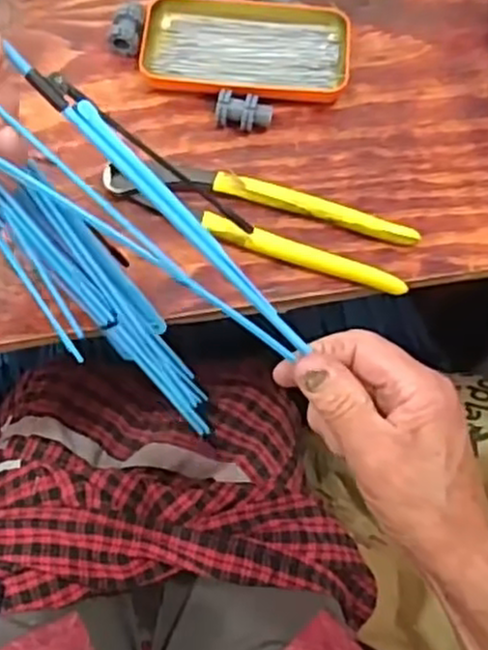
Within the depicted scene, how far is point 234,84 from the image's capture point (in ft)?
1.73

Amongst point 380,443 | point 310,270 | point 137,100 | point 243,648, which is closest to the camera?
point 380,443

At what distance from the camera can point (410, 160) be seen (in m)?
0.52

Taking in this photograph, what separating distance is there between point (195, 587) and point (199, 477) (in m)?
0.09

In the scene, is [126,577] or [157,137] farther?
[126,577]

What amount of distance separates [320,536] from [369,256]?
260 mm

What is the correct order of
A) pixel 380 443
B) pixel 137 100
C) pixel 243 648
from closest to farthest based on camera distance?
pixel 380 443, pixel 137 100, pixel 243 648

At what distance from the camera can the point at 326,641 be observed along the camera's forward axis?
572mm

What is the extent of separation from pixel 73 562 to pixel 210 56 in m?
0.40

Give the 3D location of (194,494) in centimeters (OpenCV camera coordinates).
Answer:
(-4.1, 13.8, 59.9)

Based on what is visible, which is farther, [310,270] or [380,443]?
[310,270]

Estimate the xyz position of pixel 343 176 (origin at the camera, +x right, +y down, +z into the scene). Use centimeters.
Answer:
(6.7, -10.1, 50.9)

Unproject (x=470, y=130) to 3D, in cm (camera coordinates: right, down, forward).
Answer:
(15.7, -13.6, 53.1)

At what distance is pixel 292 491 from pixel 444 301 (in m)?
0.68

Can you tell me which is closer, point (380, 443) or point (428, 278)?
point (380, 443)

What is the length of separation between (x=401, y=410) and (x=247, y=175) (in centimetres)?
21.5

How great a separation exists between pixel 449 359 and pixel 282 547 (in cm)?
71.8

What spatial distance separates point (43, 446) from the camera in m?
0.64

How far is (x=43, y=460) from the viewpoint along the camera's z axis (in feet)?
2.04

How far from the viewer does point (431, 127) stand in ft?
1.75

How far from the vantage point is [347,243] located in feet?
1.61

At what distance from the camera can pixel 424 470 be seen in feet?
1.15

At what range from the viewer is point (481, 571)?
13.62 inches
